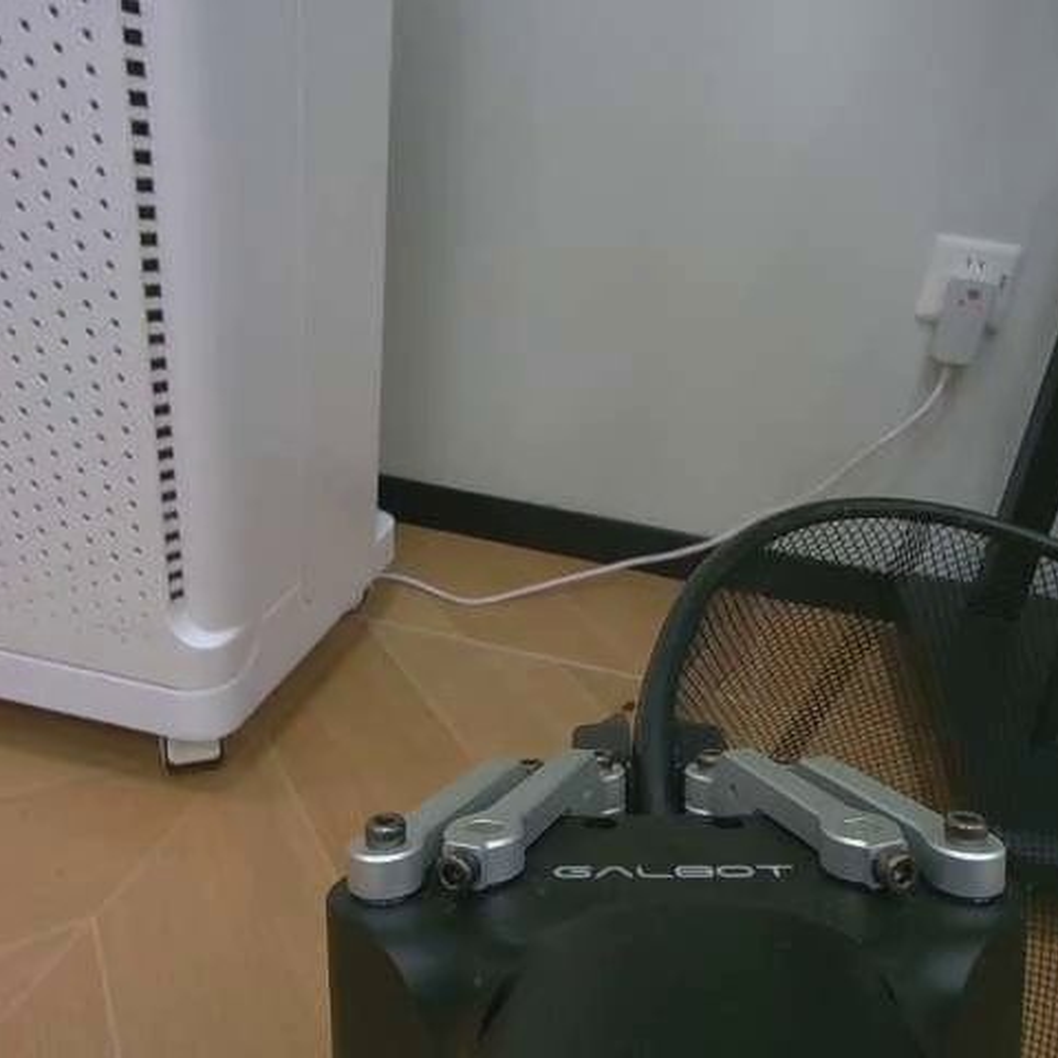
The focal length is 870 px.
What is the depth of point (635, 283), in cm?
94.1
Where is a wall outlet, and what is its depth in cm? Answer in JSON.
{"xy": [957, 258], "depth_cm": 86.5}
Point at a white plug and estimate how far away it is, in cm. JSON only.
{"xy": [962, 325], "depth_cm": 86.3}
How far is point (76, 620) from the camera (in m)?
0.574
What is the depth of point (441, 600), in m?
0.943
